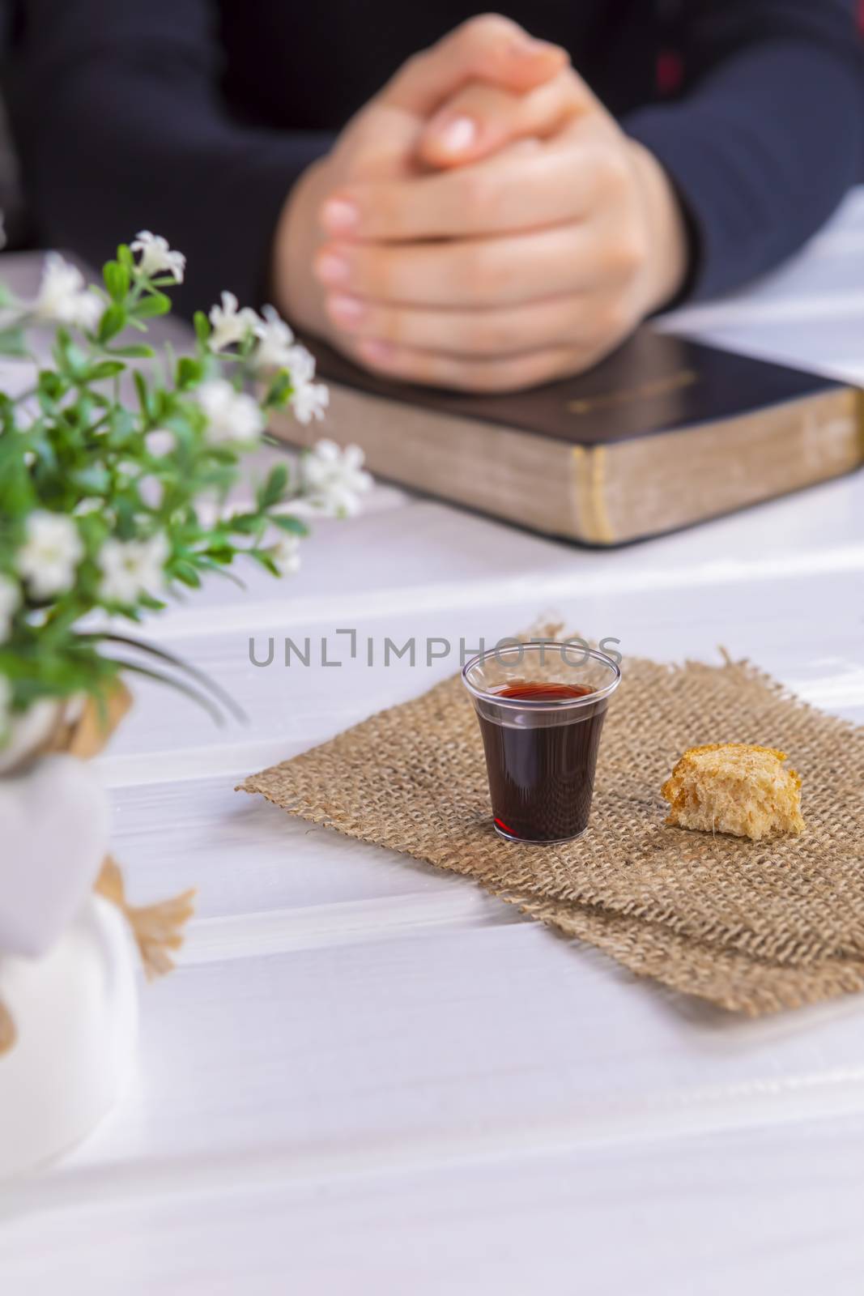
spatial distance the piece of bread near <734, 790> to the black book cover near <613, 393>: 21.5 cm.
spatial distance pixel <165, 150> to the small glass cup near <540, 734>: 40.8 cm.
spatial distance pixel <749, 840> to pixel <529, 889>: 5.1 cm.
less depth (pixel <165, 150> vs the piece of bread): The piece of bread.
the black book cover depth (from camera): 66.2 cm.
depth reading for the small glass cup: 48.0 cm.
